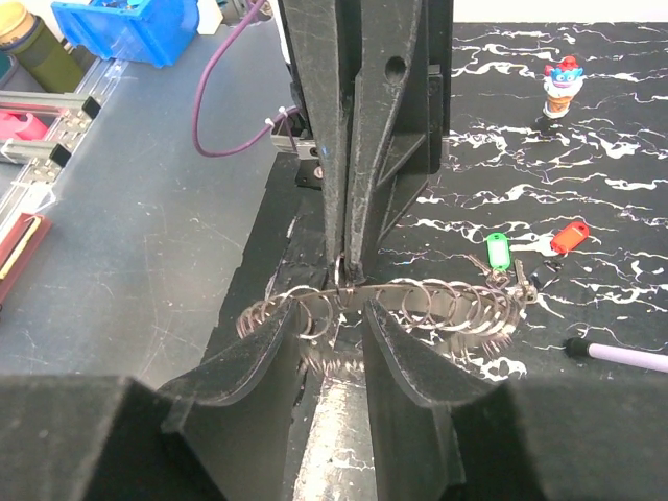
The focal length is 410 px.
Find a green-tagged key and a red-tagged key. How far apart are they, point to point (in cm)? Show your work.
Green-tagged key: at (497, 240), depth ≈ 47.8 cm
Red-tagged key: at (576, 232), depth ≈ 46.3 cm
Gap in the image plane ≈ 8.6 cm
Depth gap = 47.8 - 46.3 = 1.5 cm
Distance = √(gap in the image plane² + depth gap²) = √(8.6² + 1.5²) = 8.7 cm
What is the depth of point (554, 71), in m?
0.493
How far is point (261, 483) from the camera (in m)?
0.077
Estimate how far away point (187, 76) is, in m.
0.730
